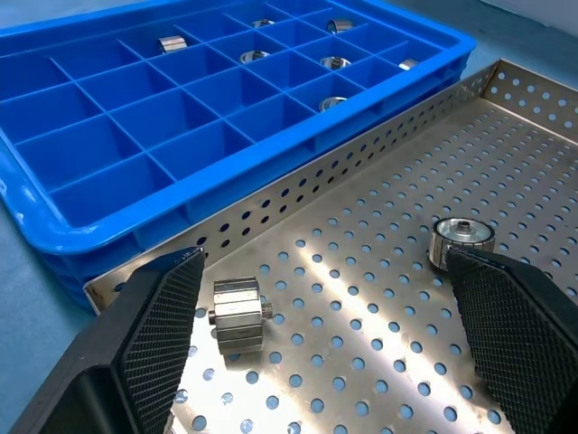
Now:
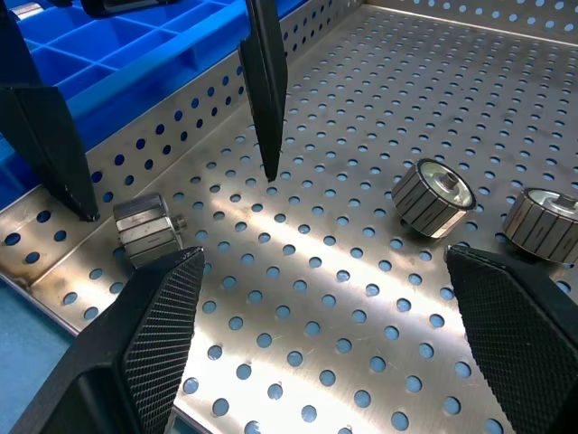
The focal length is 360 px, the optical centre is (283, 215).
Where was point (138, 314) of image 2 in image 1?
on the gripper
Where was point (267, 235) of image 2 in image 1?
[339, 339]
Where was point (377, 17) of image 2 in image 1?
[490, 115]
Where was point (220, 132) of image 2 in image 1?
[315, 209]
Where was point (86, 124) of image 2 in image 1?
[210, 197]
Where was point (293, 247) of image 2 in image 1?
[361, 361]
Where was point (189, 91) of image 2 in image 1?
[301, 173]
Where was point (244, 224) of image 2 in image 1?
[319, 320]
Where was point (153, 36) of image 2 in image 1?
[277, 99]
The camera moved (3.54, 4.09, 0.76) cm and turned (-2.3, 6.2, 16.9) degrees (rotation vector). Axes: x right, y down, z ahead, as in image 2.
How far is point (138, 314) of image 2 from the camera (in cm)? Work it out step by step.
Same point in image 1: it moves with the camera, so can't triangulate
Depth by eye ≈ 6.5 cm
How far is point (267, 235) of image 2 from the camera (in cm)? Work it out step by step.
Same point in image 1: (339, 339)
Lens distortion: small
Corrected for the turn = (339, 339) rotated by (2.3, -6.2, -16.9) degrees = (330, 306)
Parallax in y = 306 − 235 = 71 px
Pixels from centre = 306 − 215 = 91 px
Depth = (focal length × move down − pixels from centre × move ahead) / parallax = (360 × 4.09 − 91 × 0.76) / 71 = (1472.4 − 69.16) / 71 = 1403.24 / 71 = 19.8 cm
